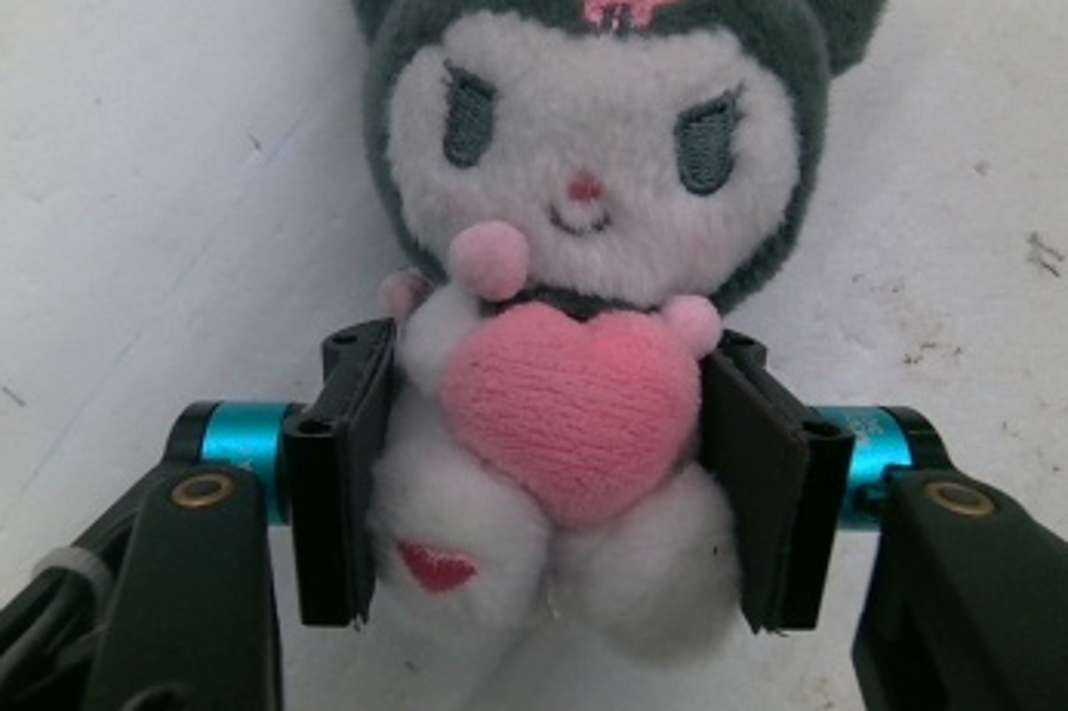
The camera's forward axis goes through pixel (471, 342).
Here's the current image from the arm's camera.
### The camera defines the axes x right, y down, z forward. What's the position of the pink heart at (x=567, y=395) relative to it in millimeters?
10, 6, 69

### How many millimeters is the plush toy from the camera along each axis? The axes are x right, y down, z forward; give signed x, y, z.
15, -28, 79

